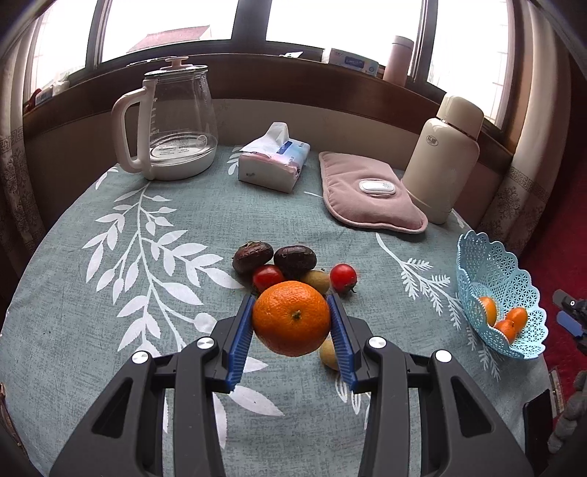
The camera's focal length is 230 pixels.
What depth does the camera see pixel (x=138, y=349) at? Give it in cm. 13.9cm
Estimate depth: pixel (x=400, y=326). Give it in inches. 7.8in
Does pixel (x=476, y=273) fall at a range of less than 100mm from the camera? nope
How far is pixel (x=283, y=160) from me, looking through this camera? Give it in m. 0.322m
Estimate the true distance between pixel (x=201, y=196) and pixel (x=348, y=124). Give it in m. 0.405m
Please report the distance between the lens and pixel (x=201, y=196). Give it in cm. 29.6cm
